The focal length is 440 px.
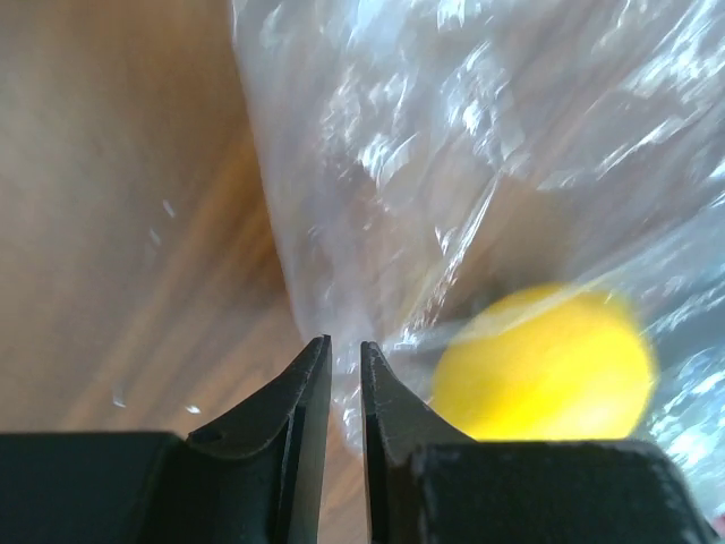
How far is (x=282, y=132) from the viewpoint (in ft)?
0.386

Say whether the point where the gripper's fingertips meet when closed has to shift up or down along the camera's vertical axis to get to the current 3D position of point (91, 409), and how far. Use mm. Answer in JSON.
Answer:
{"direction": "down", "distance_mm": 22}

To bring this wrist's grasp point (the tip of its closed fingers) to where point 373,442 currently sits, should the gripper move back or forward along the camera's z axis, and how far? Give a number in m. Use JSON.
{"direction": "back", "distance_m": 0.073}

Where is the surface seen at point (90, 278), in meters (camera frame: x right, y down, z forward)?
(-0.079, 0.001, 0.124)

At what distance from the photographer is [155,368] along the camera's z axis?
0.151m

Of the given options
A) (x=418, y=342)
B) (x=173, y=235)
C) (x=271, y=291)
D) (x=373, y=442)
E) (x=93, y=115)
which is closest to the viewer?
(x=373, y=442)

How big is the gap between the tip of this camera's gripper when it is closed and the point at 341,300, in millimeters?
19

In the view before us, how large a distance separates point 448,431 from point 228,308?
0.307ft

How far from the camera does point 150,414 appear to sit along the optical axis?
0.163 metres

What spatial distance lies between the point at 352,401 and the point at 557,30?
158 millimetres

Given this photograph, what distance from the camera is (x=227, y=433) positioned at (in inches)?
2.87

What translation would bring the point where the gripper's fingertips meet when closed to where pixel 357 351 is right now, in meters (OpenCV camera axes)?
(0.003, 0.006, 0.030)

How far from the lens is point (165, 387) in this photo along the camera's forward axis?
0.158 meters

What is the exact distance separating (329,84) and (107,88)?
52mm

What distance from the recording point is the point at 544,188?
157 mm

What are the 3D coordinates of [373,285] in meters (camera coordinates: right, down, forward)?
(0.001, 0.003, 0.158)

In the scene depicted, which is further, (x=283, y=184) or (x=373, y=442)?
(x=283, y=184)

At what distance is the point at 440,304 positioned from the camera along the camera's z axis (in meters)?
0.173

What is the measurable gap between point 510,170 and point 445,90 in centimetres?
3.9

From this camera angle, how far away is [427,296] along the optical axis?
16.9cm

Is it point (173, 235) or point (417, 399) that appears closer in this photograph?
point (417, 399)

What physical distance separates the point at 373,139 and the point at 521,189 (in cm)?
6.0

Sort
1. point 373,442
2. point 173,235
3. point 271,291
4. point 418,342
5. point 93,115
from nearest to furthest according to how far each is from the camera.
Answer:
point 373,442, point 93,115, point 173,235, point 271,291, point 418,342

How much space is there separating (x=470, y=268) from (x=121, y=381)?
0.131 m

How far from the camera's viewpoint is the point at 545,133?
144 mm

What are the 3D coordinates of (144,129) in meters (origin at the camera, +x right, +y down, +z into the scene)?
(-0.055, -0.035, 0.106)
